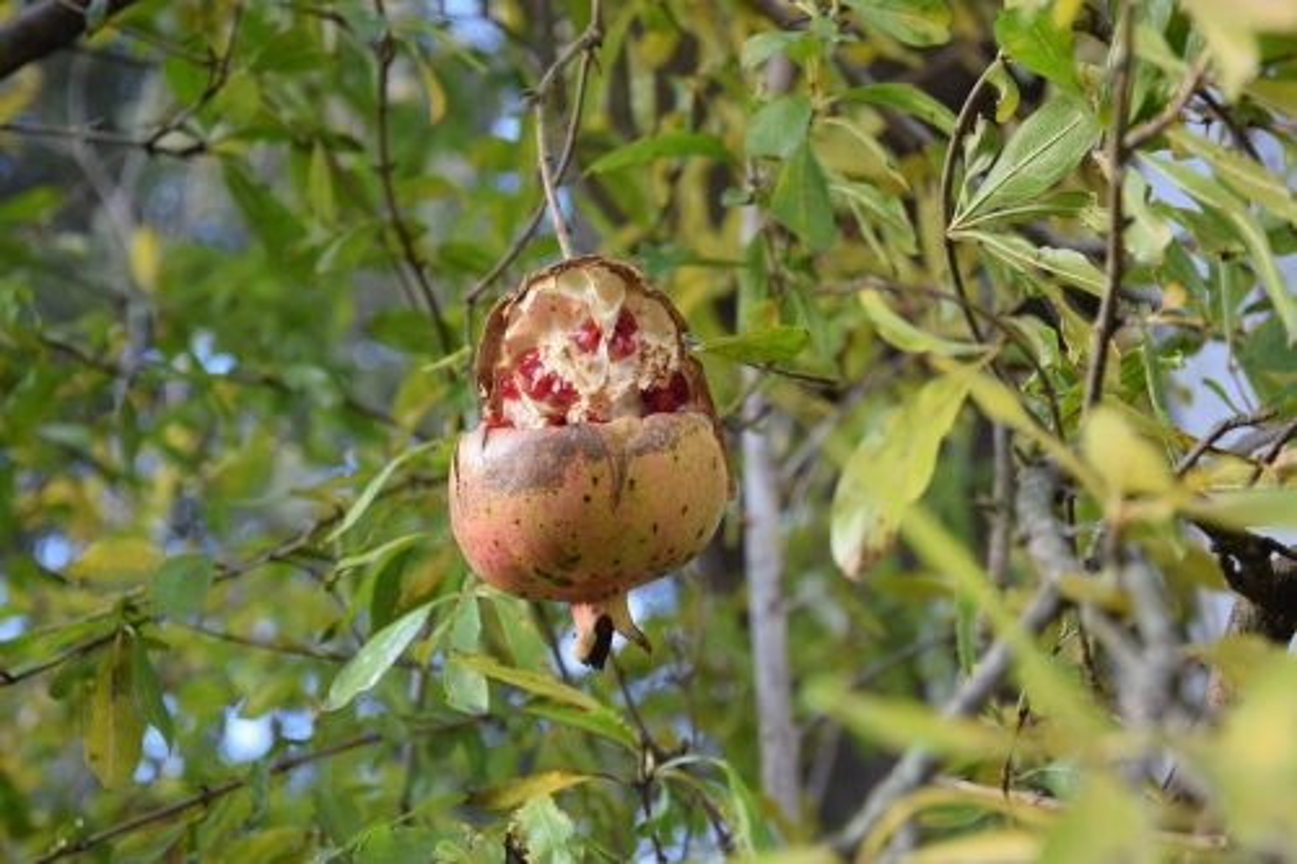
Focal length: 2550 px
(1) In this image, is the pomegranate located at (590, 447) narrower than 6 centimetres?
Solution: no
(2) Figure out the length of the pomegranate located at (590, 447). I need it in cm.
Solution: 12
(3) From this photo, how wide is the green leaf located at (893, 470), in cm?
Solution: 2
